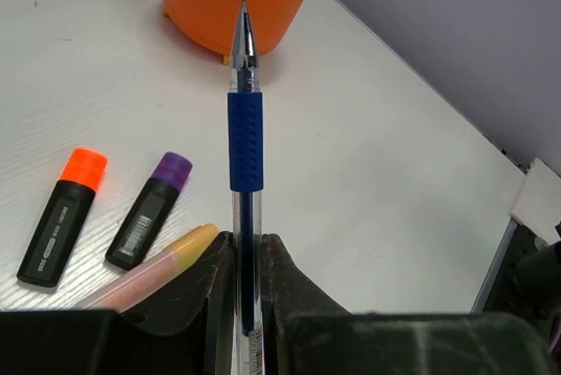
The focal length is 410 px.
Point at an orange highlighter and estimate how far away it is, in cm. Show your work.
Pixel: (65, 213)
Edges: (44, 210), (82, 226)
Apparent size = √((82 − 44)² + (226 − 210)²) = 41 px
True size ≈ 2.6 cm
Distance from the camera = focal length × true size / apparent size = 410 × 2.6 / 41 = 26.0 cm
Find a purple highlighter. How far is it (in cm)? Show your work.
Pixel: (144, 221)
Edges: (134, 203), (164, 220)
Apparent size = √((164 − 134)² + (220 − 203)²) = 34 px
True size ≈ 2.6 cm
Distance from the camera = focal length × true size / apparent size = 410 × 2.6 / 34 = 31.4 cm
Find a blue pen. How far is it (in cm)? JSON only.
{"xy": [244, 98], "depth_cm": 12.0}
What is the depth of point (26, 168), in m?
0.297
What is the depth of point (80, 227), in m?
0.280
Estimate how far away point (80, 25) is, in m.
0.400
